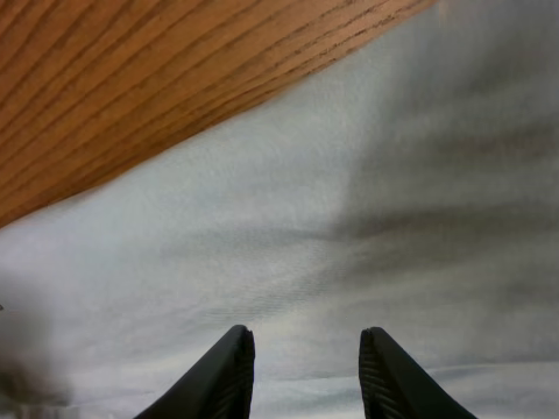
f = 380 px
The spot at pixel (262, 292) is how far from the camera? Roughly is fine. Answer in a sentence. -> The camera is separated from the spot at pixel (262, 292) by 193 millimetres.
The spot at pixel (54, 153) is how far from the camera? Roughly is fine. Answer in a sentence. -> The camera is separated from the spot at pixel (54, 153) by 207 millimetres.
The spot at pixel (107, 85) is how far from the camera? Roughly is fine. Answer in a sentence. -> The camera is separated from the spot at pixel (107, 85) by 178 millimetres.
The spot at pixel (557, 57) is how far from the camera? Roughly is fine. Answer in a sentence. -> The camera is separated from the spot at pixel (557, 57) by 113 millimetres.
